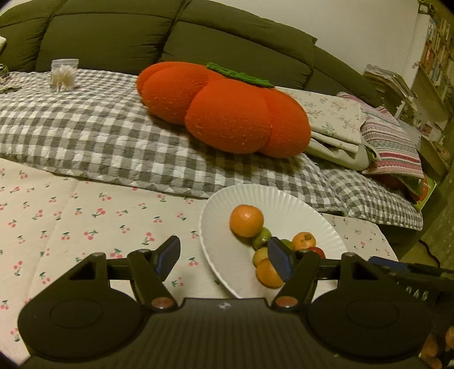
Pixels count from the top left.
Checking the cherry-print cloth @ (54, 219) against the grey checked blanket @ (96, 131), the one with less depth is the cherry-print cloth.
The orange pumpkin cushion @ (234, 115) lies at a distance from the small orange fruit @ (246, 218) of about six inches.
